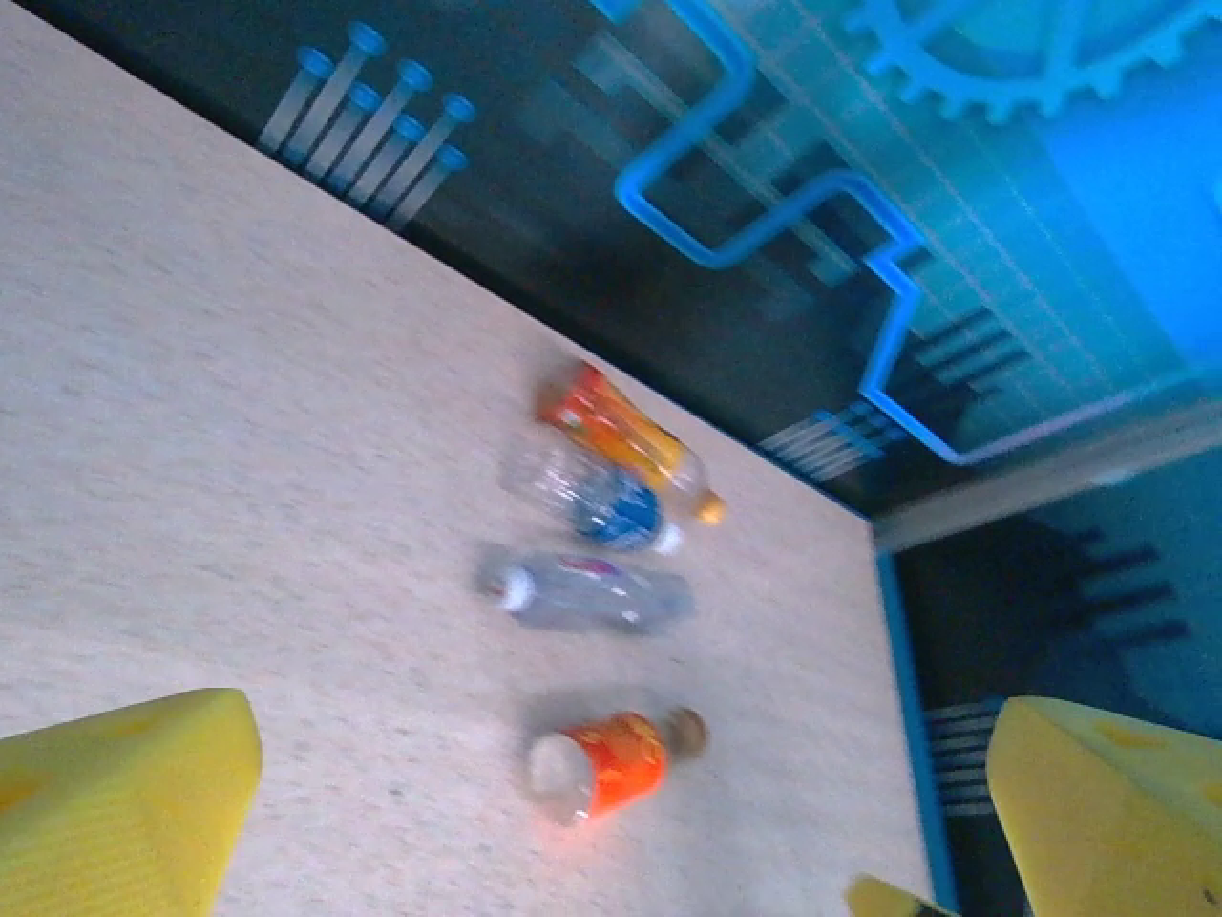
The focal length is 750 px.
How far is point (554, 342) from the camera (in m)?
0.709
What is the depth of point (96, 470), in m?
0.398
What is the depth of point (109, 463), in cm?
40.4
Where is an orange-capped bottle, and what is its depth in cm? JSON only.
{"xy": [587, 768], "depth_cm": 47.6}
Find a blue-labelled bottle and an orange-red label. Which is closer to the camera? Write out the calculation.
Blue-labelled bottle: at (600, 497), depth: about 58.9 cm
Orange-red label: at (625, 749), depth: about 49.8 cm
Compare the depths: 49.8 < 58.9
Answer: orange-red label
